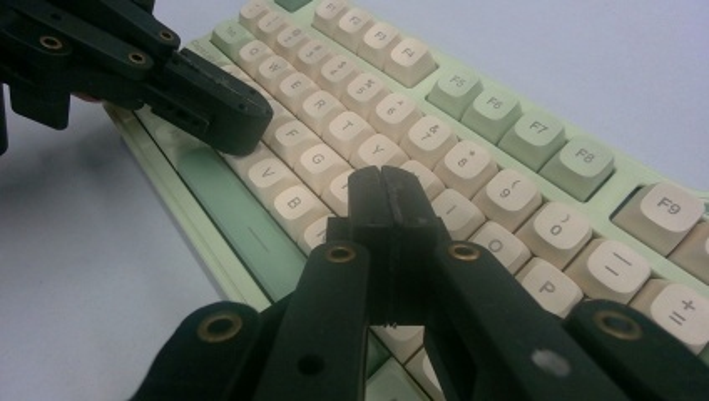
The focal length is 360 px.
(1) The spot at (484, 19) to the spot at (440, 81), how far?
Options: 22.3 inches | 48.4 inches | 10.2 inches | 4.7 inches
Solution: 4.7 inches
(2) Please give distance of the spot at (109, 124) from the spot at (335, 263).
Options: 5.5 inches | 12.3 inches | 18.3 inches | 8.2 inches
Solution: 8.2 inches
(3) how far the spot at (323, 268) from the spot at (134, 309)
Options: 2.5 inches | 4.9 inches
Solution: 4.9 inches
